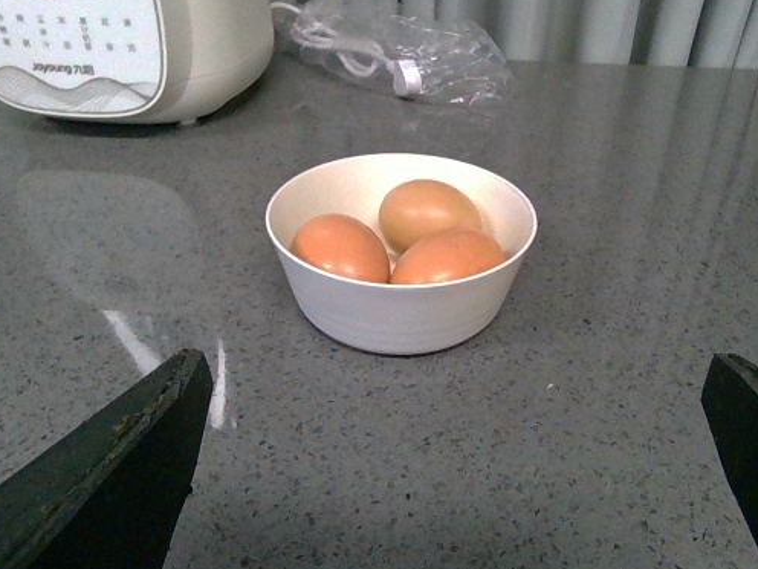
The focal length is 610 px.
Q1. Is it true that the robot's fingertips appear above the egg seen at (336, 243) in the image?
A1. No.

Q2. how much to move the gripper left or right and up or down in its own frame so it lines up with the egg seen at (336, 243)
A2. It's 0.034 m left and 0.062 m down.

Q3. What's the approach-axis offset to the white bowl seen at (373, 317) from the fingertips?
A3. That'd be 0.111 m.

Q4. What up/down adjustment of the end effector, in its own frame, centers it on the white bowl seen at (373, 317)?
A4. It's 0.076 m down.

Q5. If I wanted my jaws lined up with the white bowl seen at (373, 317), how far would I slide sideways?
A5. Looks like 0.017 m left.

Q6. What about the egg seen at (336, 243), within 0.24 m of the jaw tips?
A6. Yes.

